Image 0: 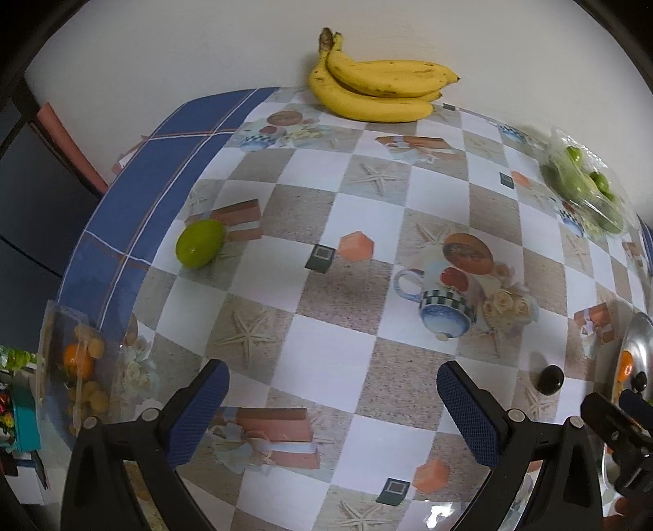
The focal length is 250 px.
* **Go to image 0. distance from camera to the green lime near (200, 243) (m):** 0.200
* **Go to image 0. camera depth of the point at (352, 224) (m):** 0.222
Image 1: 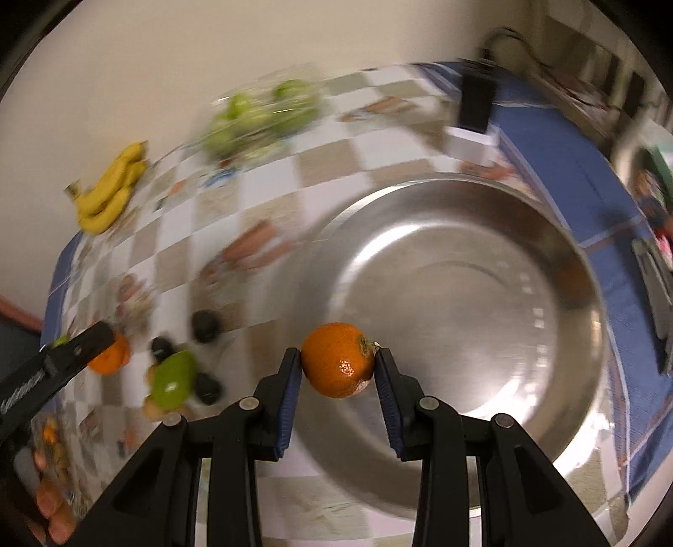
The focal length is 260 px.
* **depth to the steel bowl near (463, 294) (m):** 0.170
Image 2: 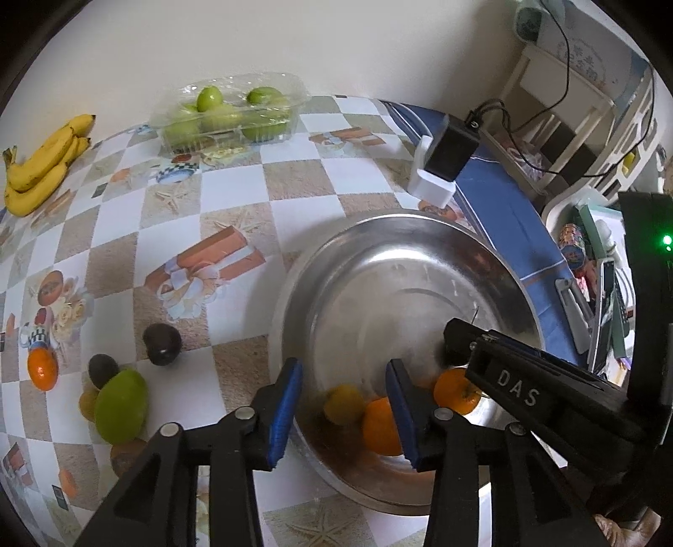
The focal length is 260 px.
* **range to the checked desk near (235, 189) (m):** 0.224
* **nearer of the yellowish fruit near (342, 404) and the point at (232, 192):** yellowish fruit near (342, 404)
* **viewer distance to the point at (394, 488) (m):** 0.131
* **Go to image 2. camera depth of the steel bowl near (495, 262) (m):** 0.215
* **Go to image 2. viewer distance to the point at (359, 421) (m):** 0.161
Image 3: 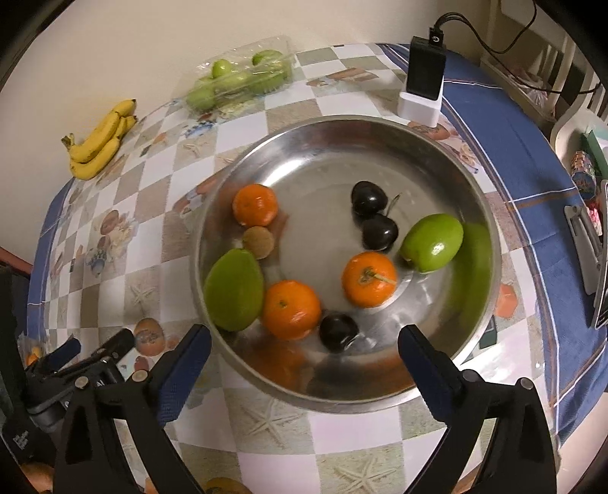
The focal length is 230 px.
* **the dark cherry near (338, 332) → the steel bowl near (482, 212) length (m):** 0.140
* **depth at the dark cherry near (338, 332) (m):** 0.143
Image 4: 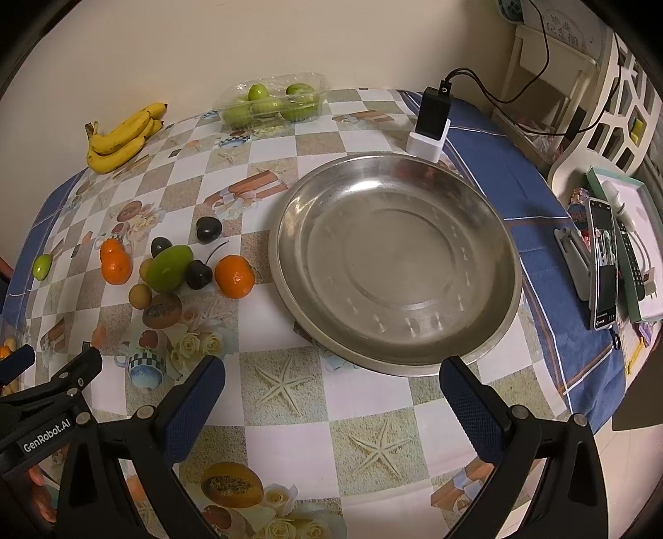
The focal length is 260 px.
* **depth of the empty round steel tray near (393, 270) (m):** 0.231
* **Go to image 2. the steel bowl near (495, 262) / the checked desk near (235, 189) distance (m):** 0.263
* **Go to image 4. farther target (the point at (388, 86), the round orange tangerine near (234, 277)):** point at (388, 86)
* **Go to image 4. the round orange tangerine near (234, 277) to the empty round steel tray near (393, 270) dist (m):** 0.141
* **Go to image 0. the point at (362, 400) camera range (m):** 0.172
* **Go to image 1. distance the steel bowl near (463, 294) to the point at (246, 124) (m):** 0.292
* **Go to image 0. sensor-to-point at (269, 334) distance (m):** 0.195
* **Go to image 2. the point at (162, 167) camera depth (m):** 0.220
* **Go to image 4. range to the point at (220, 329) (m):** 0.208
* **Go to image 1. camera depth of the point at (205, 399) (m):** 0.172
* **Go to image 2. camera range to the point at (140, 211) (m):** 0.192
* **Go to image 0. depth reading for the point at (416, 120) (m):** 0.280
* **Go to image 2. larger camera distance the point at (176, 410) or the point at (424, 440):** point at (176, 410)
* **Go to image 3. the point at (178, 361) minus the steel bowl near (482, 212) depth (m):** -0.061
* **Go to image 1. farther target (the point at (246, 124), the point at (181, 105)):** point at (181, 105)
